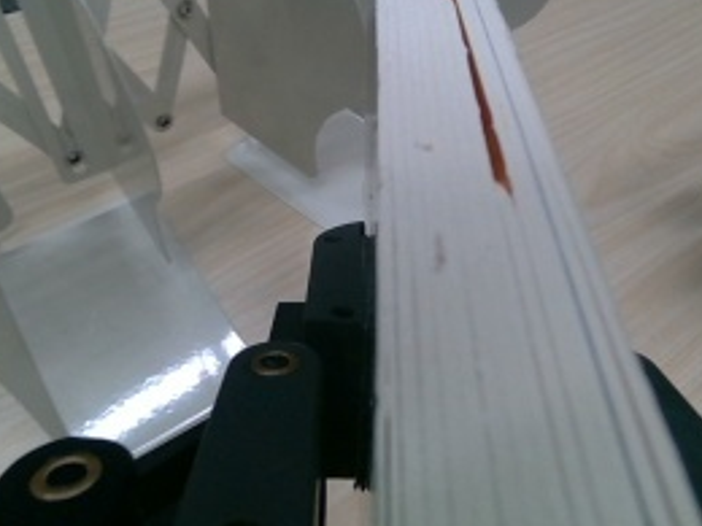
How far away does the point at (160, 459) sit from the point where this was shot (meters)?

0.081 m

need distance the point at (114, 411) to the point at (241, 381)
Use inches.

8.1 in

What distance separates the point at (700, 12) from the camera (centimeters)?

48.1 cm

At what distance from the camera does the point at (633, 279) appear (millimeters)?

318 mm

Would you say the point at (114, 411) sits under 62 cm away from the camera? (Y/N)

Y

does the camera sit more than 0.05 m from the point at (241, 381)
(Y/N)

Y

